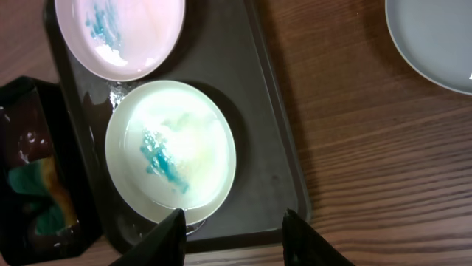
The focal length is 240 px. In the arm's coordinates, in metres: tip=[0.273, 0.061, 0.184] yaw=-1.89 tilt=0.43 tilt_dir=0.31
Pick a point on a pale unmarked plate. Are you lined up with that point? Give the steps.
Pale unmarked plate: pixel (435, 37)
Going straight down, the gripper lands at: (277, 148)
Offset right in the image ≈ 0.150 m
Offset up in the image ≈ 0.115 m
Image right, in the arm's axes = (cos(yaw), sin(yaw)) = (cos(-1.89), sin(-1.89)) = (-0.314, -0.949)
Image up, in the arm's axes = (-sin(yaw), cos(yaw)) = (0.949, -0.314)
Move = offset right × image right + offset up × image up = 0.150 × (-0.314, -0.949) + 0.115 × (0.949, -0.314) = (0.062, -0.178) m
New position = tip + move = (0.273, 0.061) + (0.062, -0.178) = (0.335, -0.117) m
Distance to move = √(0.062² + (-0.178)²) = 0.188 m
Lined up (within 0.02 m)? 0.188 ≥ 0.02, so no
